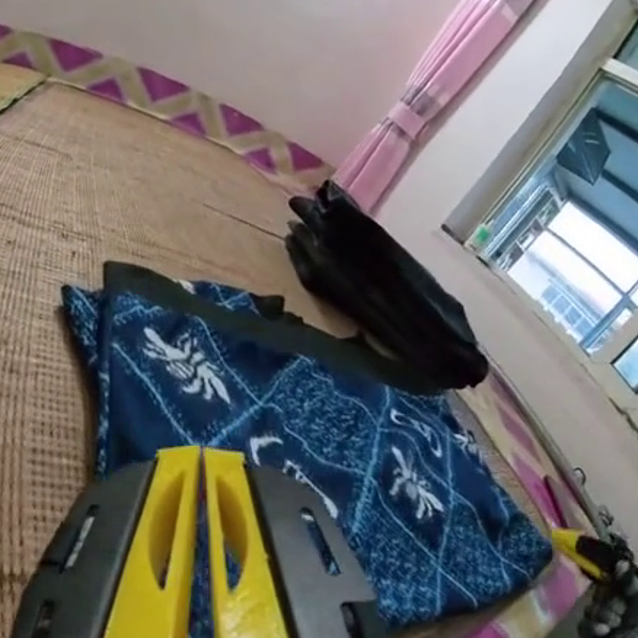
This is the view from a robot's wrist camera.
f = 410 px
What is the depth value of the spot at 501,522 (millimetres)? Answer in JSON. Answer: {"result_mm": 480}
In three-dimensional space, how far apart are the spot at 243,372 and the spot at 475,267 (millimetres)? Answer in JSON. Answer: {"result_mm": 1819}
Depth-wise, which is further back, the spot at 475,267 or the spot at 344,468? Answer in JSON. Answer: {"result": "spot at 475,267"}
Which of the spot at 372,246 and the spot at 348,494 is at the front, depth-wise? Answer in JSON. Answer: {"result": "spot at 348,494"}
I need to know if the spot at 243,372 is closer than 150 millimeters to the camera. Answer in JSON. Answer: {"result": false}
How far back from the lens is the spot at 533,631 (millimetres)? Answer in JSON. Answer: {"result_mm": 403}
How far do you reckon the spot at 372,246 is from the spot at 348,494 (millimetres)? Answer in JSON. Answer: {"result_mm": 498}
